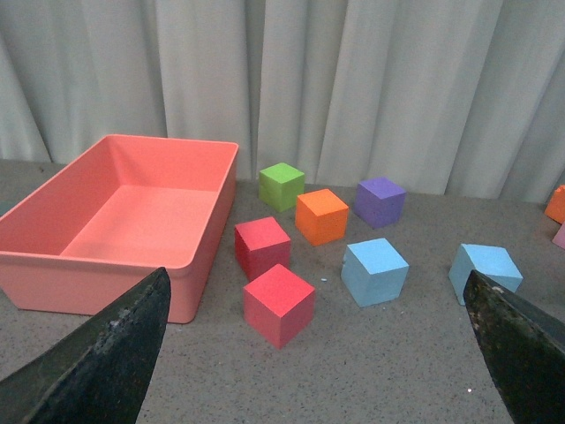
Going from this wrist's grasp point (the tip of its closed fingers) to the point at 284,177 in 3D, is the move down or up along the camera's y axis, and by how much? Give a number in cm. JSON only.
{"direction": "up", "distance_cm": 8.8}

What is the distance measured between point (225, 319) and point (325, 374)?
13.3 centimetres

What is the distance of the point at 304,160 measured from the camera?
0.715 metres

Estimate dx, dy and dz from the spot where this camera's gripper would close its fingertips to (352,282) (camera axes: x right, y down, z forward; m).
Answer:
(0.083, 0.067, 0.363)

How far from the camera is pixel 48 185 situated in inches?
18.58

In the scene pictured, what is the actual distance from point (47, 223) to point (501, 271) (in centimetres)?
59.8

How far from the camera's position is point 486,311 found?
8.9 centimetres

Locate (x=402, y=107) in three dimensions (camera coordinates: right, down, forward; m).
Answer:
(0.215, -0.197, 0.629)

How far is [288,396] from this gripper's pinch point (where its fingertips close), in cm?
29.7

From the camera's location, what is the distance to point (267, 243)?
463 millimetres

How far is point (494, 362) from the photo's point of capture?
8.6cm

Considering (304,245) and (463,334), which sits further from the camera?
(304,245)

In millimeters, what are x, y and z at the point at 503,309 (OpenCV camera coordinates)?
(52, 22, 83)

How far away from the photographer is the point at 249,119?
676 mm

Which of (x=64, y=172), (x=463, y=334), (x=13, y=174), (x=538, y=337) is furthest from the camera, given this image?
(x=13, y=174)

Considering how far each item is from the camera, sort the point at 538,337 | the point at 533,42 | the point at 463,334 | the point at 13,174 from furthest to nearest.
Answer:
the point at 13,174
the point at 533,42
the point at 463,334
the point at 538,337

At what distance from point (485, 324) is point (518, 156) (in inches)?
28.83

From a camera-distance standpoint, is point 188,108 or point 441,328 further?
point 188,108

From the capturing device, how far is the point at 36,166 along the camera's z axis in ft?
2.412

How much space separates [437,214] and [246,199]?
14.25 inches

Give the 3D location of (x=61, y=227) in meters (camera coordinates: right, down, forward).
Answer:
(-0.318, 0.015, 0.504)

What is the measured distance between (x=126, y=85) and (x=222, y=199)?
31.7 cm

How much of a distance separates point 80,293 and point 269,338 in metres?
0.218

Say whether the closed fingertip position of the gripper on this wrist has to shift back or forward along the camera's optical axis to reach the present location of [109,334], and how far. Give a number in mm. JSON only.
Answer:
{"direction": "back", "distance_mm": 31}

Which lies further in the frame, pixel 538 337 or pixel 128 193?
pixel 128 193

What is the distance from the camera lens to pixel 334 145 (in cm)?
66.9

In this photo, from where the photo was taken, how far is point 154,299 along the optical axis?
3.44 inches
